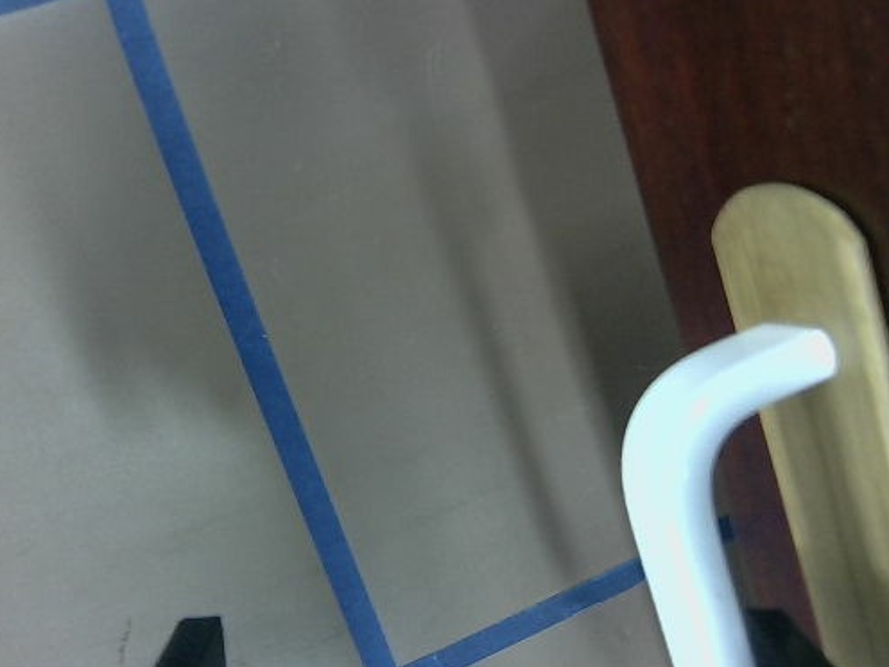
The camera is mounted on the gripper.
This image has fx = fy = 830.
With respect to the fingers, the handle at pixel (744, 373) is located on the right.
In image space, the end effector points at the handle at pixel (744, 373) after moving up.
